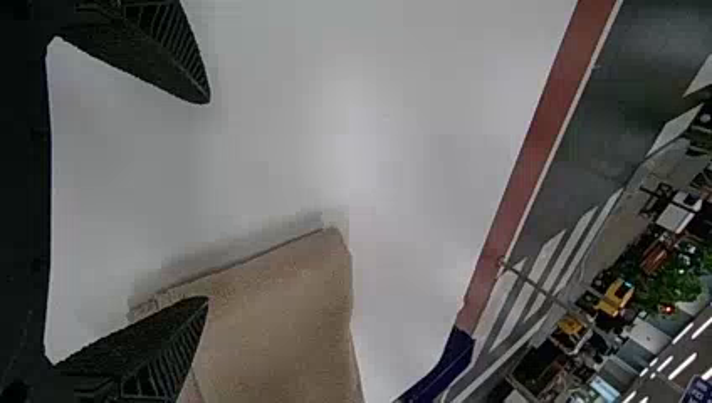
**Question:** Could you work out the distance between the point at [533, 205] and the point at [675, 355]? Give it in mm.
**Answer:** 7636 millimeters

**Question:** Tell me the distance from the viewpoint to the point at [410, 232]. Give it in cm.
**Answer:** 45.2 centimeters

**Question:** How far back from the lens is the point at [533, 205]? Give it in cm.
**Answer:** 319.5 centimeters

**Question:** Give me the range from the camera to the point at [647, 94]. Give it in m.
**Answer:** 3.698 meters

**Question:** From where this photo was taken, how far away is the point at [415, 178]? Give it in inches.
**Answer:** 15.7 inches

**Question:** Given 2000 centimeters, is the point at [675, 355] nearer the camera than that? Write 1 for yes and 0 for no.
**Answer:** 1

